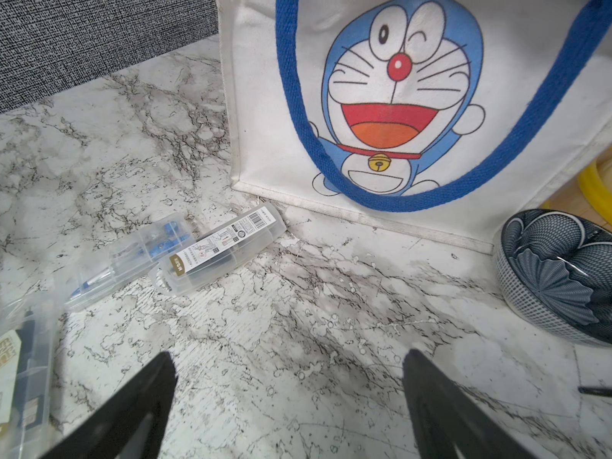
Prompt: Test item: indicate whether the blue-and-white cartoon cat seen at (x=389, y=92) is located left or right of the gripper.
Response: Right, judging by the image.

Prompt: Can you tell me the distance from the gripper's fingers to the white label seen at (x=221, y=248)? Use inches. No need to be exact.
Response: Distance is 7 inches.

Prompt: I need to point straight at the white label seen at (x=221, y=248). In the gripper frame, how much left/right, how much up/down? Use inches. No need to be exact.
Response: The alignment correction needed for the white label seen at (x=221, y=248) in the end effector's frame is 3 inches to the left and 2 inches down.

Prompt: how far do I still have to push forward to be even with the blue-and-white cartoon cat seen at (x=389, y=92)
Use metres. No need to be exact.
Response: Roughly 0.15 metres.

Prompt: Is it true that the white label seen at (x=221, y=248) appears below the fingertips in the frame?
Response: No.

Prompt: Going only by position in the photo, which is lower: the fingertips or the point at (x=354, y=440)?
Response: In the photo, the point at (x=354, y=440) appears lower than the fingertips.

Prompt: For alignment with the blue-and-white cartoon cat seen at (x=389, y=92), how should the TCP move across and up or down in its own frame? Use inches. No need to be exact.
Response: The gripper should go 3 inches to the right and 3 inches up.

